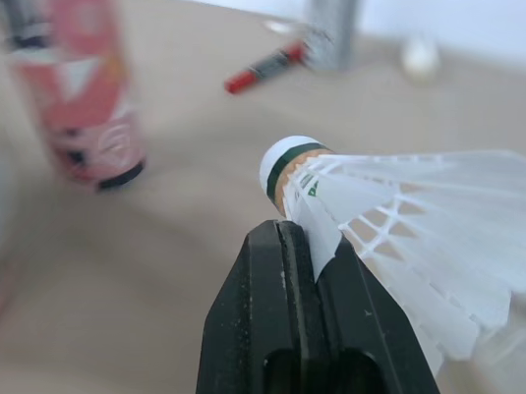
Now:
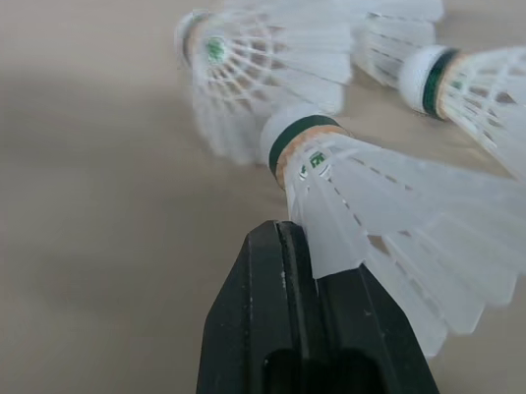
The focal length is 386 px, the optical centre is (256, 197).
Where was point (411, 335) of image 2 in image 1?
on the gripper
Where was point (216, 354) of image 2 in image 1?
on the gripper
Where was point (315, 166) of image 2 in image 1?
moved
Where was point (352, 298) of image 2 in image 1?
on the gripper
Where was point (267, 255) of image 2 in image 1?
on the gripper
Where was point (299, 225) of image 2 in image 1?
on the gripper
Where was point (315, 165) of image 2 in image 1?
moved
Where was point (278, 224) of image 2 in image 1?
on the gripper
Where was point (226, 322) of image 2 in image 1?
on the gripper
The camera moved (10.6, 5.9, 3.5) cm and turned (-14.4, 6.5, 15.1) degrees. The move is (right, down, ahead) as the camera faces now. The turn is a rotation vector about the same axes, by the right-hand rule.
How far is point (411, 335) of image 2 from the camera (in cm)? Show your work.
Same point in image 1: it moves with the camera, so can't triangulate
Depth by eye ≈ 6.1 cm
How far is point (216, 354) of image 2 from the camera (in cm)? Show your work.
Same point in image 1: it moves with the camera, so can't triangulate
Depth by eye ≈ 5.9 cm
